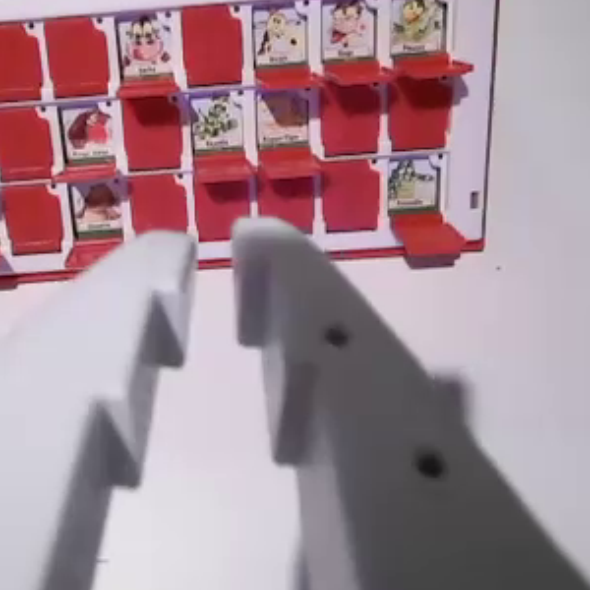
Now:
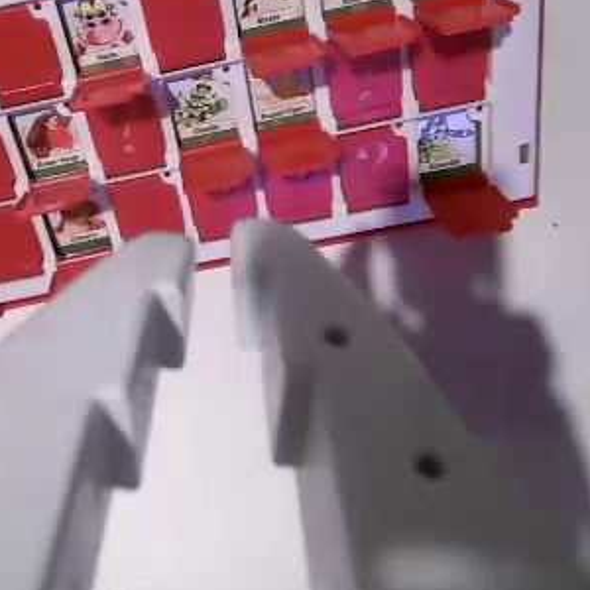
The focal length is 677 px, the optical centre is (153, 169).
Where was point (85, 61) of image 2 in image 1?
[128, 72]
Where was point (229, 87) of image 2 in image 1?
[240, 109]
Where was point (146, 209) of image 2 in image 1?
[157, 205]
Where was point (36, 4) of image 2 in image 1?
[99, 19]
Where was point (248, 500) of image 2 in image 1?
[212, 473]
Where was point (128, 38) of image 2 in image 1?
[166, 57]
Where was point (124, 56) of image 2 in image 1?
[160, 71]
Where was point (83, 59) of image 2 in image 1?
[127, 70]
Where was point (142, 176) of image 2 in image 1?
[159, 173]
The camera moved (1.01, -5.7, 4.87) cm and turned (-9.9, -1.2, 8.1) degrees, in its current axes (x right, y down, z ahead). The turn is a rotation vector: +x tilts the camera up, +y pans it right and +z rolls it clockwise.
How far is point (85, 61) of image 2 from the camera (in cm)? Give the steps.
In image 1: (128, 72)
Lens distortion: small
Without the rotation = (128, 72) rotated by (9.9, 1.2, -8.1) degrees = (119, -47)
Shift in y = -47 - 61 = -108 px
Pixels from centre = -47 - 169 = -216 px
Depth = (focal length * move down - pixels from centre * move ahead) / shift = (677 * (-5.7) - (-216) * 4.87) / (-108) = (-3858.9 - (-1051.92)) / (-108) = -2806.98 / (-108) = 26.0 cm
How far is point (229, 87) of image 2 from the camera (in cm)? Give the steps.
In image 1: (240, 109)
Lens distortion: small
Without the rotation = (240, 109) rotated by (9.9, 1.2, -8.1) degrees = (239, -25)
Shift in y = -25 - 87 = -112 px
Pixels from centre = -25 - 169 = -194 px
Depth = (focal length * move down - pixels from centre * move ahead) / shift = (677 * (-5.7) - (-194) * 4.87) / (-112) = (-3858.9 - (-944.78)) / (-112) = -2914.12 / (-112) = 26.0 cm
